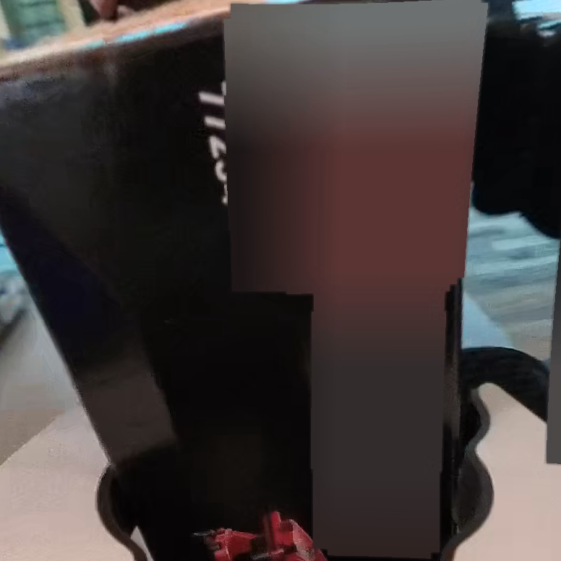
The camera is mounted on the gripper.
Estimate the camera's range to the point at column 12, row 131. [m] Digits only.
0.074
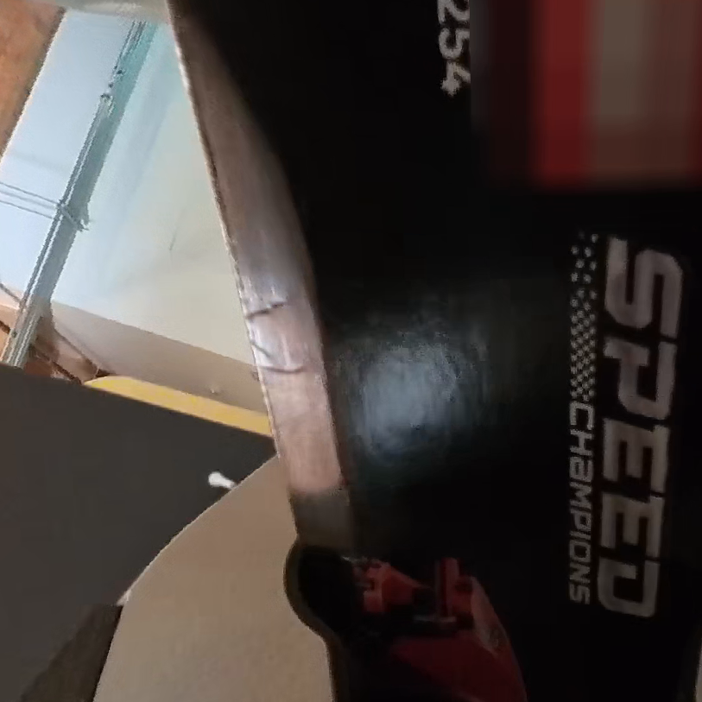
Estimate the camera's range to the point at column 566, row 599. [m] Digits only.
0.076
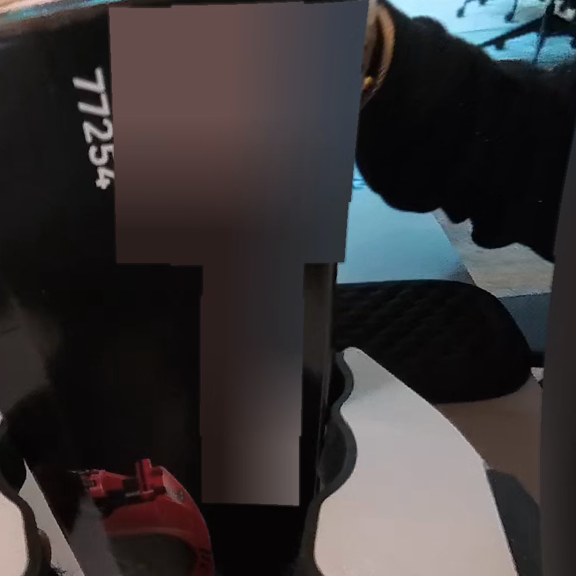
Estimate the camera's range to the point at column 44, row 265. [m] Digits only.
0.072
